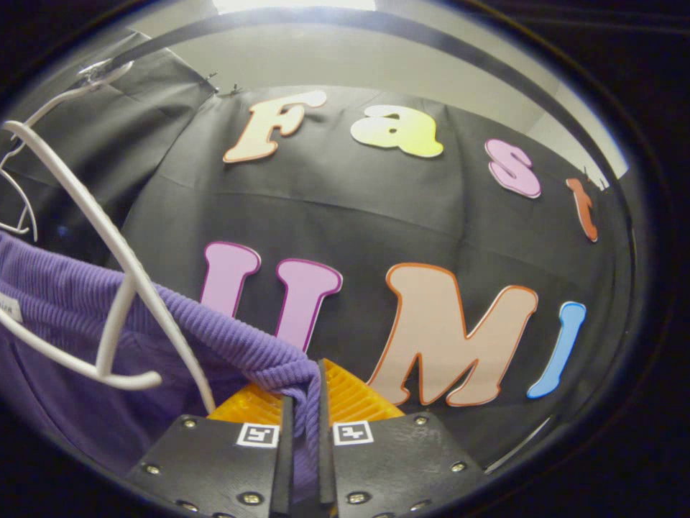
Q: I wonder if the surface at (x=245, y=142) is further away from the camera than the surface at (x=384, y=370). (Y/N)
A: Y
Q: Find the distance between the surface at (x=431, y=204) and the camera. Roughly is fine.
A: 43 centimetres
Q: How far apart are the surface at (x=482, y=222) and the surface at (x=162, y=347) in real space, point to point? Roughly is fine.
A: 54 centimetres
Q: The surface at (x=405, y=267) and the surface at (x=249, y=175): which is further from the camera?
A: The surface at (x=249, y=175)
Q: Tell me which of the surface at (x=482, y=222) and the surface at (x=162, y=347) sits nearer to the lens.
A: The surface at (x=162, y=347)
